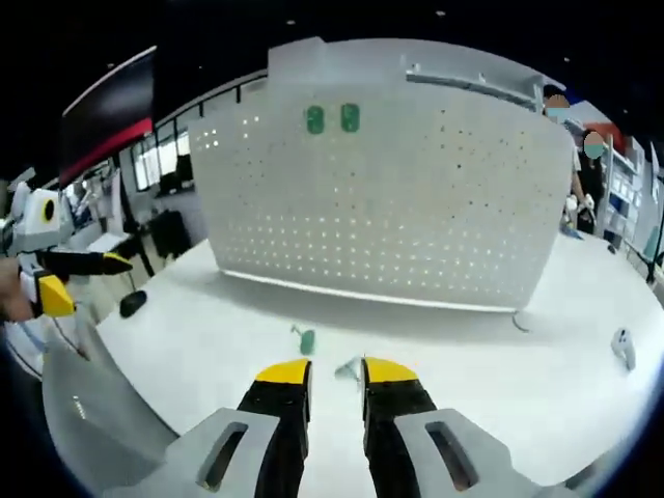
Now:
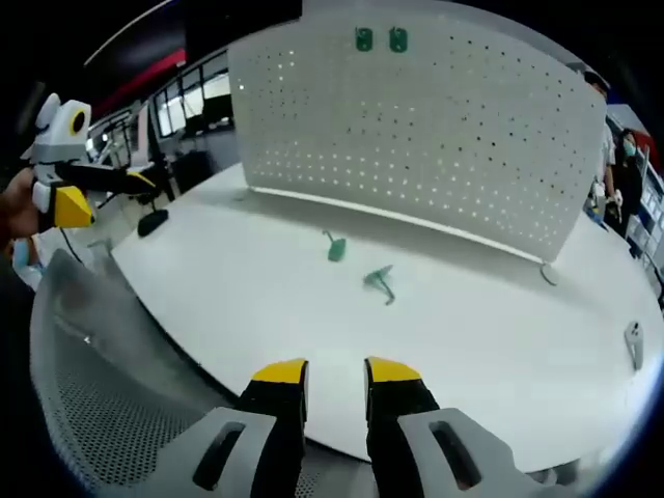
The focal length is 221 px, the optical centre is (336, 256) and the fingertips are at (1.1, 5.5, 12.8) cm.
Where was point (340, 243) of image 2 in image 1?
[309, 335]
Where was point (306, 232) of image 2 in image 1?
[277, 323]
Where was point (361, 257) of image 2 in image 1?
[331, 351]
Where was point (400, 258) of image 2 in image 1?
[370, 344]
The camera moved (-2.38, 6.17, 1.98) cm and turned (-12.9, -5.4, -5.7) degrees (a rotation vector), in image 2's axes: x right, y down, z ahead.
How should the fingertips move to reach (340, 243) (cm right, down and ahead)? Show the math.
Match in image 1: (309, 335)
Lens distortion: too large to triangulate
Depth by eye: about 32.4 cm
Right of the camera = (x - centre x) * depth / focal length = (340 - 336) * 32.4 / 221 = 0.6 cm
Down from the camera = (y - centre y) * depth / focal length = (243 - 256) * 32.4 / 221 = -1.9 cm
Offset = (right, down, depth) - fingertips = (0.6, -1.9, 32.4) - (1.1, 5.5, 12.8) = (-0.5, -7.4, 19.6) cm
Between the fingers? no
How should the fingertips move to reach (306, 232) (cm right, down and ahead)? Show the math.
Match in image 1: (277, 323)
Lens distortion: too large to triangulate
Depth by eye: about 36.2 cm
Right of the camera = (x - centre x) * depth / focal length = (306 - 336) * 36.2 / 221 = -4.9 cm
Down from the camera = (y - centre y) * depth / focal length = (232 - 256) * 36.2 / 221 = -3.9 cm
Offset = (right, down, depth) - fingertips = (-4.9, -3.9, 36.2) - (1.1, 5.5, 12.8) = (-6.0, -9.4, 23.4) cm
Between the fingers? no
